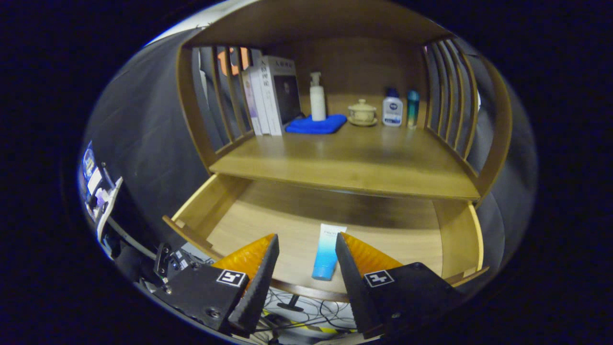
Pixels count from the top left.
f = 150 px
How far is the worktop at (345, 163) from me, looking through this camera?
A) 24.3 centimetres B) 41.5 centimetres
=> A) 24.3 centimetres
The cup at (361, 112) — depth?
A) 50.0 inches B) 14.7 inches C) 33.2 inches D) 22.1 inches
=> B) 14.7 inches
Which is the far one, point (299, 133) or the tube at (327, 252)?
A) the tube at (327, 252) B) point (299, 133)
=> B) point (299, 133)
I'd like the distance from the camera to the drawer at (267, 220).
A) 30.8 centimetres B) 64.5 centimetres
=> A) 30.8 centimetres
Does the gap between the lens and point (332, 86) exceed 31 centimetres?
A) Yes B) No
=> A) Yes
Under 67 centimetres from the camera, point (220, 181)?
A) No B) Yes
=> B) Yes
